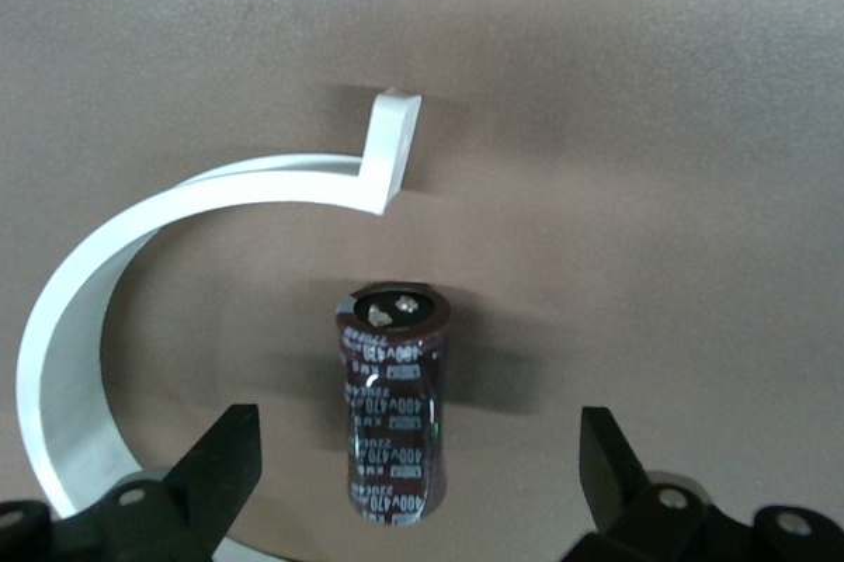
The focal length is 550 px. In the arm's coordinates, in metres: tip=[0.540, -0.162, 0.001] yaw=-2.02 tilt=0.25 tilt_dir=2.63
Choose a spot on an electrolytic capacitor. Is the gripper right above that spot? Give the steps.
Electrolytic capacitor: pixel (393, 403)
Going straight down, the gripper lands at: (419, 436)
Gap right in the image ≈ -0.004 m
Gap up in the image ≈ 0.027 m
Image right, in the arm's axes = (cos(yaw), sin(yaw)) = (cos(-2.02), sin(-2.02)) = (-0.434, -0.901)
Image up, in the arm's axes = (-sin(yaw), cos(yaw)) = (0.901, -0.434)
Move = gap right × image right + gap up × image up = -0.004 × (-0.434, -0.901) + 0.027 × (0.901, -0.434) = (0.026, -0.008) m
Goal = tip + move = (0.540, -0.162) + (0.026, -0.008) = (0.566, -0.170) m
Distance to move = √(0.026² + (-0.008)²) = 0.027 m
Lined up (within 0.02 m)? 0.027 ≥ 0.02, so no
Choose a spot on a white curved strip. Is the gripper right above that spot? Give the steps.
White curved strip: pixel (125, 253)
Going straight down, the gripper lands at: (419, 436)
Gap right in the image ≈ -0.072 m
Gap up in the image ≈ 0.063 m
Image right, in the arm's axes = (cos(yaw), sin(yaw)) = (cos(-2.02), sin(-2.02)) = (-0.434, -0.901)
Image up, in the arm's axes = (-sin(yaw), cos(yaw)) = (0.901, -0.434)
Move = gap right × image right + gap up × image up = -0.072 × (-0.434, -0.901) + 0.063 × (0.901, -0.434) = (0.088, 0.038) m
Goal = tip + move = (0.540, -0.162) + (0.088, 0.038) = (0.628, -0.124) m
Distance to move = √(0.088² + 0.038²) = 0.096 m
Lined up (within 0.02 m)? 0.096 ≥ 0.02, so no
